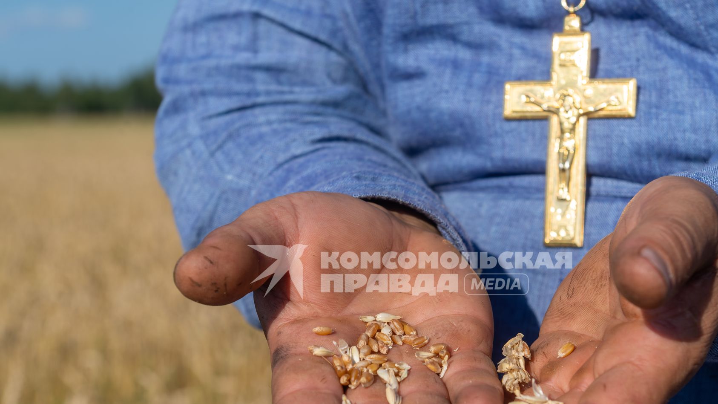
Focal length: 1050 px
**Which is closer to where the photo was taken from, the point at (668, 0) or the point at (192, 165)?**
The point at (668, 0).

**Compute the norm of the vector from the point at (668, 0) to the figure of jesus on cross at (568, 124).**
About 3.0 in.

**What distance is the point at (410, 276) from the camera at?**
About 20.4 in.

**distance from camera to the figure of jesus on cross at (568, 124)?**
About 20.7 in.

